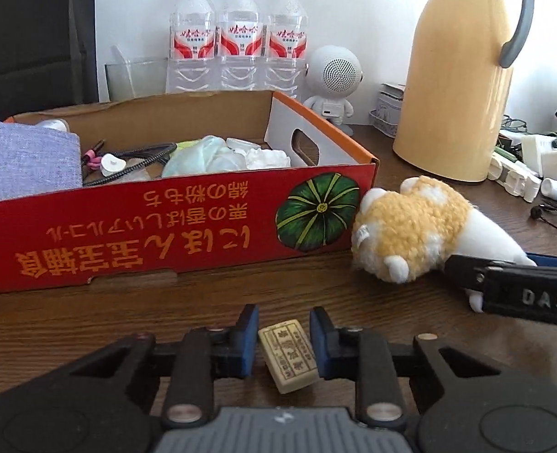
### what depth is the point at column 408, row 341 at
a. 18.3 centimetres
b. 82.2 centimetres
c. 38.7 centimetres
a.

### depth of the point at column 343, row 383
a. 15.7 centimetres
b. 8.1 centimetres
a.

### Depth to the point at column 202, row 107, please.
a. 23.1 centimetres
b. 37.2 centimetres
b.

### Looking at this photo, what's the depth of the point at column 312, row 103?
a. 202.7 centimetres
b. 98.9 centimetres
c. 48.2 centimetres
c.

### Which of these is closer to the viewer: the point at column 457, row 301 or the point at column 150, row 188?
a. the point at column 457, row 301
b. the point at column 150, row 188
b.

